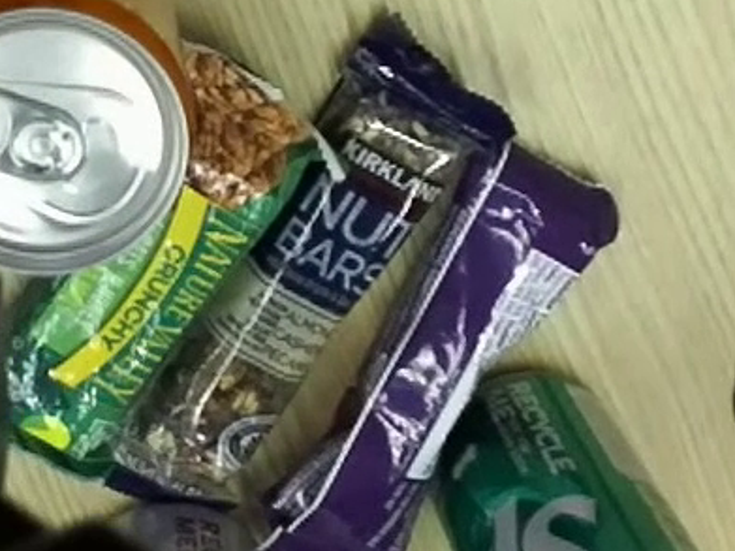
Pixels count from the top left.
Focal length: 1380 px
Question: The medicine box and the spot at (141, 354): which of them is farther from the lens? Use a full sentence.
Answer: I don't see the medicine box anywhere in the frame.

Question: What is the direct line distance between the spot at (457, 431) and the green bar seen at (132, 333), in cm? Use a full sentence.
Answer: Going straight from the spot at (457, 431) to the green bar seen at (132, 333) covers 10.0 centimeters.

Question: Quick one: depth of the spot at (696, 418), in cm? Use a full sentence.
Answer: The range from the camera to the spot at (696, 418) is 43.1 centimeters.

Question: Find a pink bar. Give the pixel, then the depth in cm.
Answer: This photo doesn't show any pink bar.

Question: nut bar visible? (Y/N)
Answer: Y

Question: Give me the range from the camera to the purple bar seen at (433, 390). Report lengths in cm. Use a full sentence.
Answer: The distance from the camera to the purple bar seen at (433, 390) is 37.4 centimeters.

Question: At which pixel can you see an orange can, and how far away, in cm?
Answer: (46, 134), 24.5 centimeters

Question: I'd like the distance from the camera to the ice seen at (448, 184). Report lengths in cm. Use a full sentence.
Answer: I don't see the ice anywhere in the frame.

